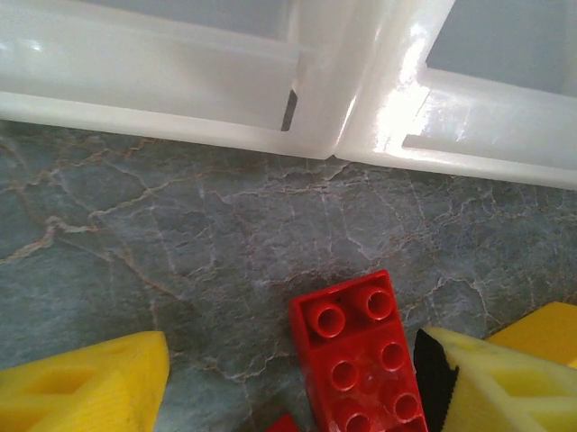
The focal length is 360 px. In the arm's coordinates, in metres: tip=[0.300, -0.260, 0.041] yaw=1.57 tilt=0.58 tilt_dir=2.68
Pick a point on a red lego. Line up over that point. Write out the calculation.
Red lego: at (347, 326)
Spot straight below the gripper: (266, 324)
Error right in the picture: about 0.020 m
Error up in the picture: about 0.002 m
Picture right, in the arm's axes = (cos(yaw), sin(yaw)) = (cos(1.57), sin(1.57)) = (0.001, 1.000)
Picture up, in the arm's axes = (-sin(yaw), cos(yaw)) = (-1.000, 0.001)
Move = error right * picture right + error up * picture up = 0.020 * (0.001, 1.000) + 0.002 * (-1.000, 0.001) = (-0.002, 0.020) m
Goal = tip + move = (0.300, -0.260) + (-0.002, 0.020) = (0.298, -0.240) m
Distance to move = sqrt((-0.002)^2 + 0.020^2) = 0.02010 m
Lined up before the move (within 0.02 m)? 0.02010 >= 0.02, so no
